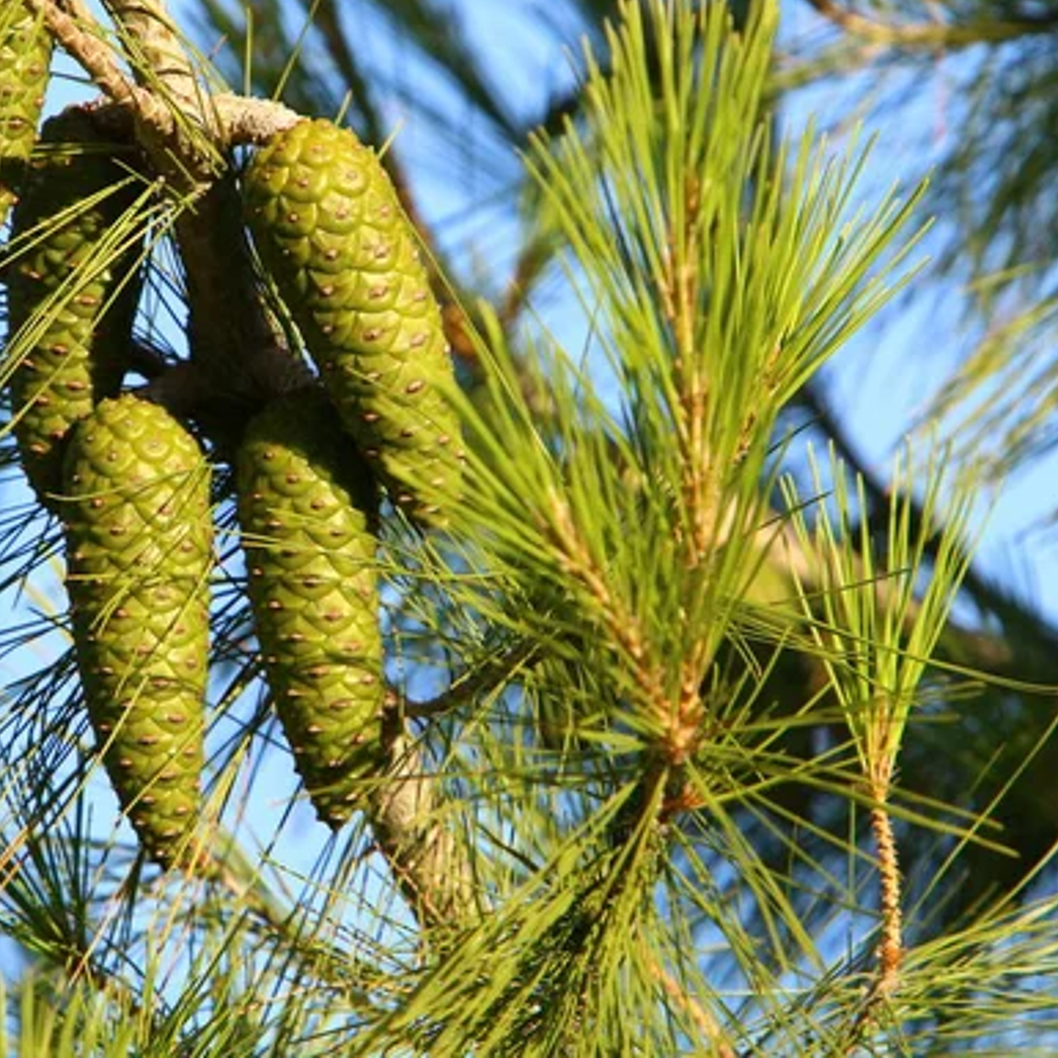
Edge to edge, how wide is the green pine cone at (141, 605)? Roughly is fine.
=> About 29 millimeters.
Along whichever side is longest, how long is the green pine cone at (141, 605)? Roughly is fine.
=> About 102 millimeters.
